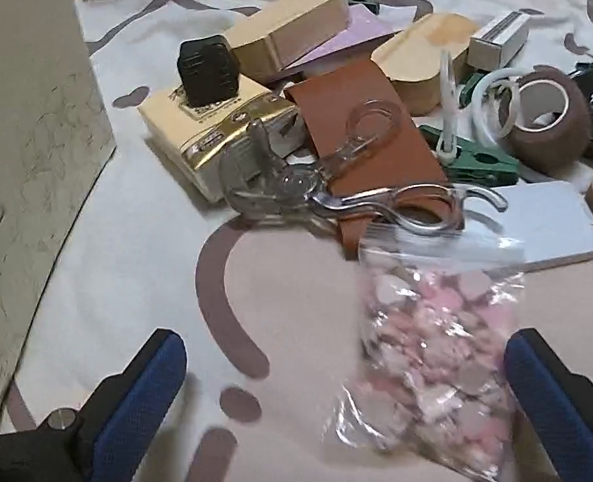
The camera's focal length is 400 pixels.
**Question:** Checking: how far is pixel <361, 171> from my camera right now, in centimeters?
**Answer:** 15.3 cm.

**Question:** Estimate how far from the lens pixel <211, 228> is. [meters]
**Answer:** 0.162 m.

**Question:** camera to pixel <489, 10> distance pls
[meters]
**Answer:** 0.231 m.

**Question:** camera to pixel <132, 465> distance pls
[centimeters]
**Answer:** 7.8 cm.

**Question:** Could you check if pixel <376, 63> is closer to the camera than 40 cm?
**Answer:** Yes.

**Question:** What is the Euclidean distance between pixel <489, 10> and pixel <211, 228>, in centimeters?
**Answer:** 24.4 cm.

